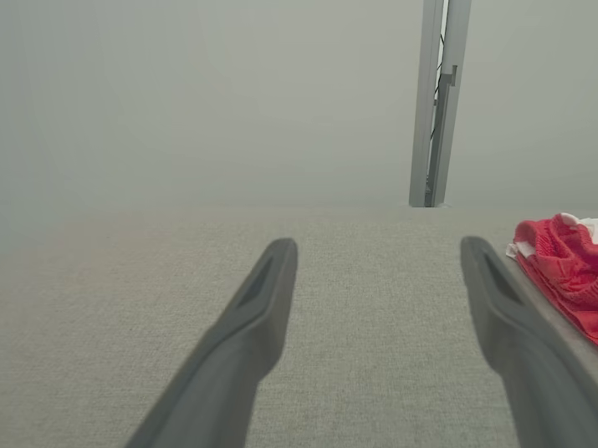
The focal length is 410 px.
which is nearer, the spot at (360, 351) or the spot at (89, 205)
spot at (360, 351)

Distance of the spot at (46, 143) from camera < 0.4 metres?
nope

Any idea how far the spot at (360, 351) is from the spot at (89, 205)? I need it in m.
0.742

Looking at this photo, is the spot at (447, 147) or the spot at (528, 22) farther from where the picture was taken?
spot at (447, 147)

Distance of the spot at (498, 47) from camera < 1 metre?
yep

